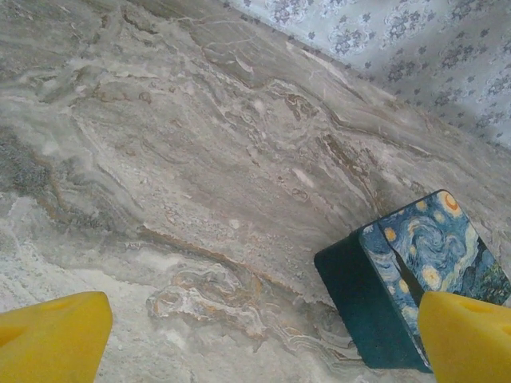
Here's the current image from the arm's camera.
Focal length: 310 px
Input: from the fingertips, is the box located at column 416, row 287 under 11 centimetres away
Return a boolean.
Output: False
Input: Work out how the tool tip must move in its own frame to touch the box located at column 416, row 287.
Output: 13.5 centimetres right; 12.3 centimetres down; 14.4 centimetres forward
